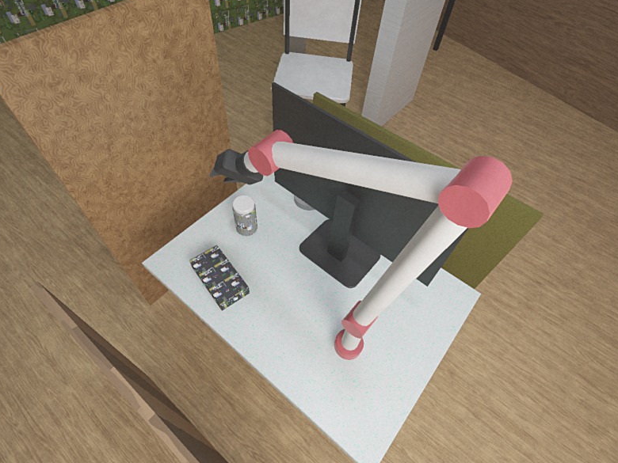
Q1. Distance, the surface at (232, 158) to the jar seen at (245, 215)?
A1. Approx. 37.1 centimetres.

Q2. Distance, the surface at (382, 162) to the box seen at (219, 277)?
A2. Approx. 69.2 centimetres.

Q3. Distance, the surface at (101, 265) to the surface at (303, 207)?
A3. Approx. 122.0 centimetres.

Q4. Distance, the surface at (203, 246) to the surface at (170, 301)?
A4. Approx. 76.5 centimetres.

Q5. Which one's further back, the box seen at (219, 277) or the surface at (232, 158)?
A5. The box seen at (219, 277).

Q6. Would the jar seen at (245, 215) be more than 300 centimetres from the camera in this shot? Reply YES or NO.
A6. NO.

Q7. Which is further off, the surface at (366, 252) or the surface at (101, 265)?
A7. The surface at (101, 265).

Q8. What's the depth of the surface at (382, 162) in this frame?
A8. Approx. 48.2 centimetres.

